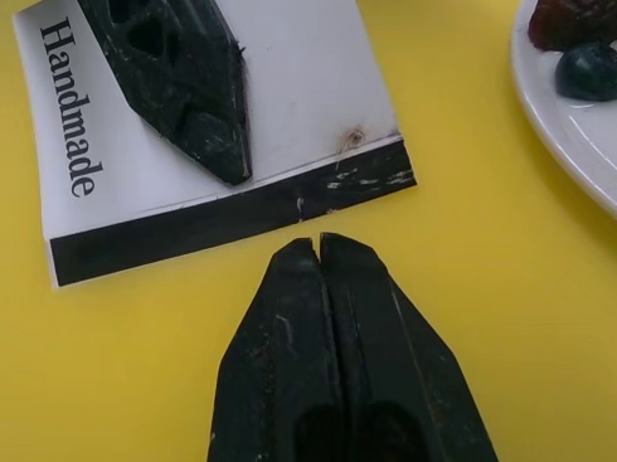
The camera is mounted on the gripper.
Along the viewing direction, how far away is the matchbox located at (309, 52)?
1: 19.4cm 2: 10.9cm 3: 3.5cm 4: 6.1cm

2

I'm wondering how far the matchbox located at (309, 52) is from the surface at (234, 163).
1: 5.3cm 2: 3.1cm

2

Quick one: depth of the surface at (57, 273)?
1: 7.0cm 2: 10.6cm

2

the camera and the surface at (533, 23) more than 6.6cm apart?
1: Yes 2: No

1

